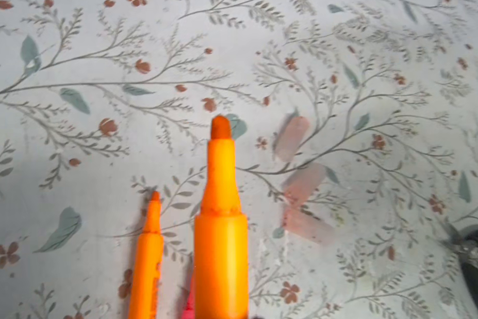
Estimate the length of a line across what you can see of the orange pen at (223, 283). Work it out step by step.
Real size ≈ 1.4 cm
Edge pixels: (194, 283), (248, 283)
Size in pixels = 248 − 194 = 54 px
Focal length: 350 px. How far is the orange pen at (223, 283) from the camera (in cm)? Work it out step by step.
Depth = focal length × real size / size in pixels = 350 × 1.4 / 54 = 9.1 cm
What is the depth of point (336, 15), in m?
0.368
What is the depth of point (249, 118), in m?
0.275
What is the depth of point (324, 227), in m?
0.248
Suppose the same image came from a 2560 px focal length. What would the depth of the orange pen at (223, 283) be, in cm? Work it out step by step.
Depth = focal length × real size / size in pixels = 2560 × 1.4 / 54 = 66.4 cm
